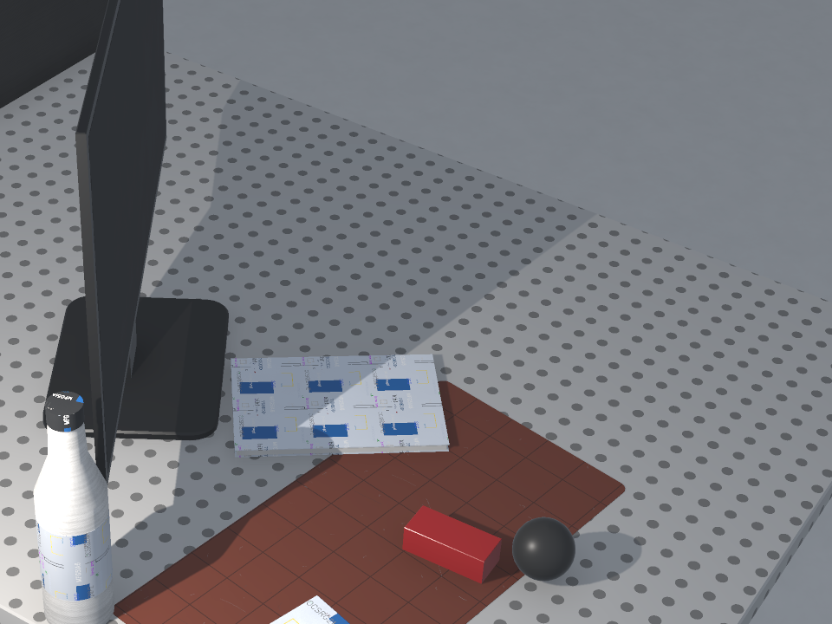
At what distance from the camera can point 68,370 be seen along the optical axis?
5.928 feet

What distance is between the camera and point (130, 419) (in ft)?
5.752

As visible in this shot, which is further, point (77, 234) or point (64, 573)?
point (77, 234)

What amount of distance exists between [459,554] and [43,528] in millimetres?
371

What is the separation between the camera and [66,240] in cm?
200.3

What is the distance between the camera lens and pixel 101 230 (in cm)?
144.1

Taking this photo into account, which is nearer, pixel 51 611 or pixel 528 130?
pixel 51 611

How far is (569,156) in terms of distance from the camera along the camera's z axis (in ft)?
13.089

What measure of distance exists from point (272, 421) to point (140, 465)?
0.447 feet

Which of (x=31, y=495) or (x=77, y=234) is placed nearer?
(x=31, y=495)

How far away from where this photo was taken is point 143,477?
1702 mm

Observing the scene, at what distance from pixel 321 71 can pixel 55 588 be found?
283.0 cm

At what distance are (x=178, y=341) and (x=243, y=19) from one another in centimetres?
266.5

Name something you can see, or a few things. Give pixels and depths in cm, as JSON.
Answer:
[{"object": "block", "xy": [451, 544], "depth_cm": 161.4}, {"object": "book", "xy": [336, 406], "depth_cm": 178.8}]

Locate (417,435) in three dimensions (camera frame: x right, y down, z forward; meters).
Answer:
(0.001, 0.120, 1.759)

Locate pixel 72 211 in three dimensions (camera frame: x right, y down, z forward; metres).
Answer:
(-0.390, -0.114, 2.049)

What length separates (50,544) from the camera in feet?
4.861

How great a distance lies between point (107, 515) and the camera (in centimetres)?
149.1
